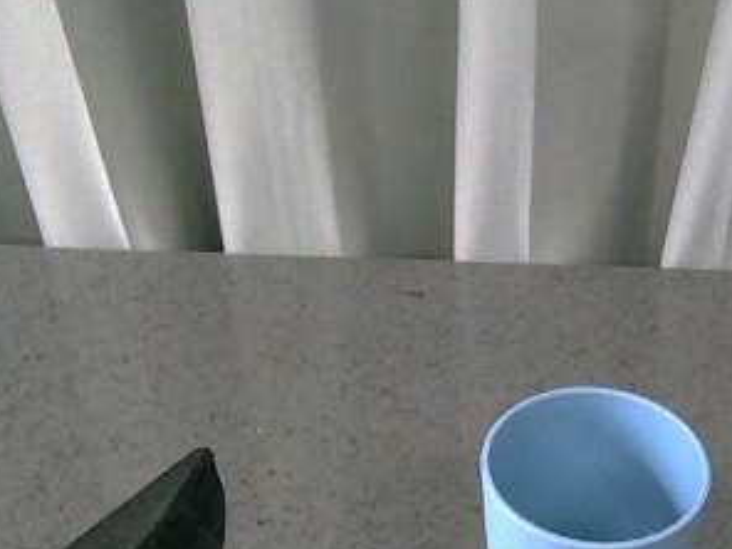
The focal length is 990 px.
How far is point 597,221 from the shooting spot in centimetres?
64.4

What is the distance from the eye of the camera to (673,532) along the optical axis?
0.302m

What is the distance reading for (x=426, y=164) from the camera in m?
0.657

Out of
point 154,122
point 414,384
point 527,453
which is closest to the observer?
point 527,453

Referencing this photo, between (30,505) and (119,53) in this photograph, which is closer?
(30,505)

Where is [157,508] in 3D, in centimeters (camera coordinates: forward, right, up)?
(9.1, -1.8, -2.1)

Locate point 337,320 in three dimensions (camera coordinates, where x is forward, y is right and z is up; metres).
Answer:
(0.611, -0.016, -0.028)

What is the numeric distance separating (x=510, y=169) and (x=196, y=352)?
0.713 ft

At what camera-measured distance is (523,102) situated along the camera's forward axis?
580mm

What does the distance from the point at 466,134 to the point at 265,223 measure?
15.0 centimetres

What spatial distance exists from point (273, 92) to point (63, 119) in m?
0.132

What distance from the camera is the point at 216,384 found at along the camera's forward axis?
22.22 inches

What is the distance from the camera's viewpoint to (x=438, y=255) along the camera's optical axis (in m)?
0.690

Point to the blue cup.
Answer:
[589, 542]

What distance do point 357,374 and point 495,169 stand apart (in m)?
0.159

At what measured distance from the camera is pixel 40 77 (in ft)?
2.040

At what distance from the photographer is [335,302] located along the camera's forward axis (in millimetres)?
628

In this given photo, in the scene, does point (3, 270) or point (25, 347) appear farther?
point (3, 270)
